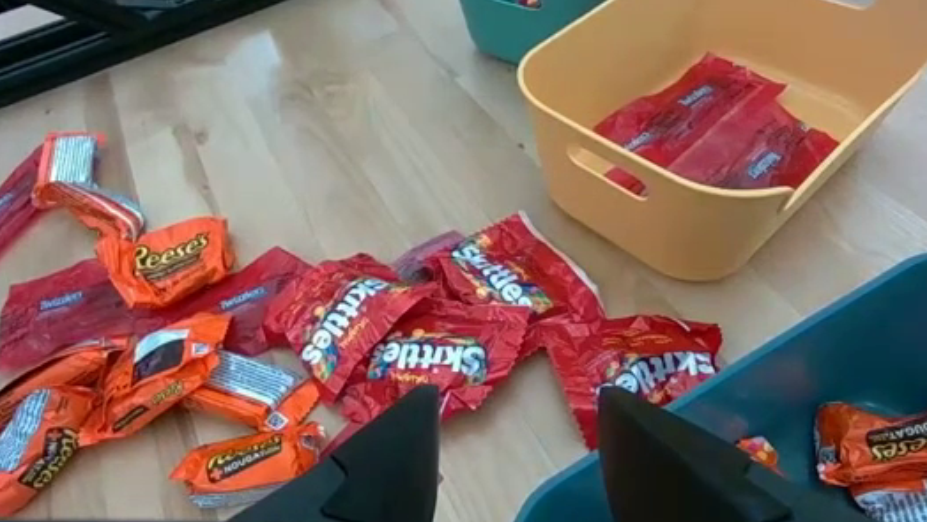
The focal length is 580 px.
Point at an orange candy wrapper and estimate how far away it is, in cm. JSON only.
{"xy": [27, 453], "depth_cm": 26.4}
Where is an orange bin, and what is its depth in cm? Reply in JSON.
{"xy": [848, 53], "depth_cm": 33.1}
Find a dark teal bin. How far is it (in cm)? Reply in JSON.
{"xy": [915, 345], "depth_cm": 21.7}
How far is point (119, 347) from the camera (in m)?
0.293
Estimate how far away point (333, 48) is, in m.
0.467
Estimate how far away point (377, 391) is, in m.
0.267
